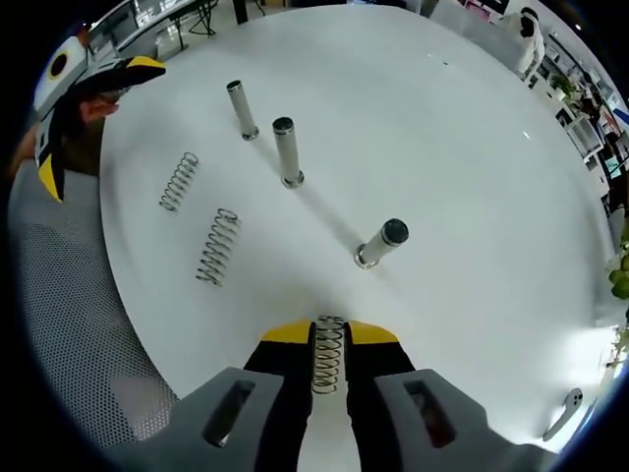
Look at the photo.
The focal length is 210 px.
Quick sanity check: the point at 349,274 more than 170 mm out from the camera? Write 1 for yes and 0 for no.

0

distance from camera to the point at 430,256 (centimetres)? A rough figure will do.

13 cm

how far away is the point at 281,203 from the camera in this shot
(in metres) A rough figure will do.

0.14 m

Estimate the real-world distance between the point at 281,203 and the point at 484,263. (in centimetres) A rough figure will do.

17 cm

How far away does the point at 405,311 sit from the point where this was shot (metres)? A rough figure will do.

0.12 m

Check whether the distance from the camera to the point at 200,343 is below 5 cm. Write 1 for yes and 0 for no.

0

